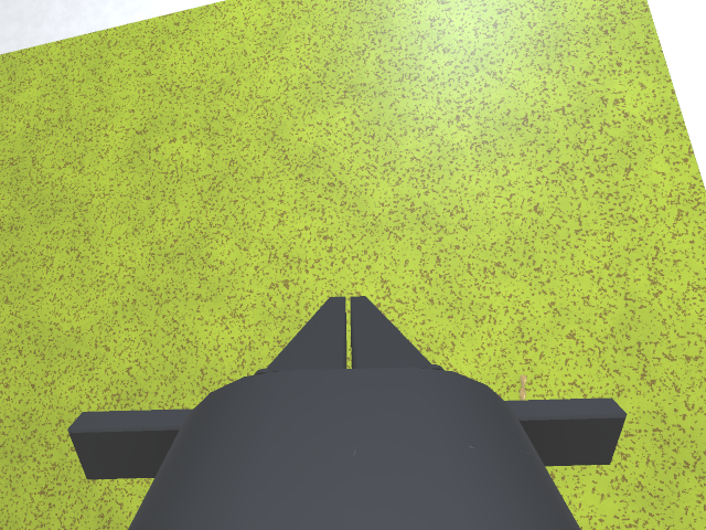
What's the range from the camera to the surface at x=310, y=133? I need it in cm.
48.4
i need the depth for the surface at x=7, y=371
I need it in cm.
49.1
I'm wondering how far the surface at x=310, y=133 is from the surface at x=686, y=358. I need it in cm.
48.0
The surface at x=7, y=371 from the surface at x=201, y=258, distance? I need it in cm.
30.1
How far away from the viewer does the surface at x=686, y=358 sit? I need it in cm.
36.9
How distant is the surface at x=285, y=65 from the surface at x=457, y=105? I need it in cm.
23.9
